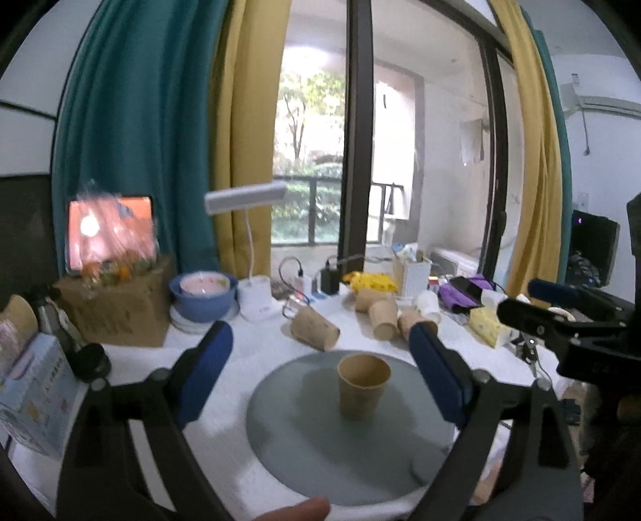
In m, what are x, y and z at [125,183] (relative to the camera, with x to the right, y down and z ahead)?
(-0.479, -0.190, 0.449)

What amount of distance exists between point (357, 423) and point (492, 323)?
0.40 metres

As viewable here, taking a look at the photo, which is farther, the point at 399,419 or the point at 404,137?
the point at 404,137

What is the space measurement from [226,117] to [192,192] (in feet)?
0.61

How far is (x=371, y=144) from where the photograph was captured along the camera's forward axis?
2.278 ft

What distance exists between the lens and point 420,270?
0.68m

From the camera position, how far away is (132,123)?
396mm

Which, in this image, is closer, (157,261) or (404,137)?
(157,261)

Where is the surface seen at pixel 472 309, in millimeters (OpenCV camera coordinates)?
(436, 139, 584)

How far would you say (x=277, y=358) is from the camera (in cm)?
43.9

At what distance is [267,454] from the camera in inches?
9.23

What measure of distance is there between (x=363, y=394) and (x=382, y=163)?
0.78 m

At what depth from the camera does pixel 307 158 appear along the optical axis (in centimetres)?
73.6

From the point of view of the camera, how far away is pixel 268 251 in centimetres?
62.8

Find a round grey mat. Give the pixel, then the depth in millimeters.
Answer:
[305, 445], 255 millimeters

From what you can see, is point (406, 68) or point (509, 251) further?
point (509, 251)

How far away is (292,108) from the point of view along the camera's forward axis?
656mm

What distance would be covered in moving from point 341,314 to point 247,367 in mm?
300

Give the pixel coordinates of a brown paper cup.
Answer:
(363, 386)
